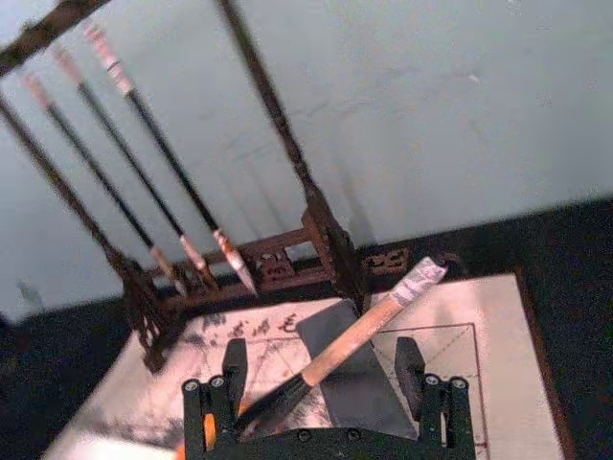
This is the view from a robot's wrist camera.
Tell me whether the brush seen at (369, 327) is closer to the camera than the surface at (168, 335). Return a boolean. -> true
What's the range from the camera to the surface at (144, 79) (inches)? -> 16.9in
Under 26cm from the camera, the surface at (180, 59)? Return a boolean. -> false
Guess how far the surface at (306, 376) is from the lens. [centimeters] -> 24.2cm
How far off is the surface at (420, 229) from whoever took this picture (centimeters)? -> 44.9cm
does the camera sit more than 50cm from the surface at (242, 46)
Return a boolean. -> false
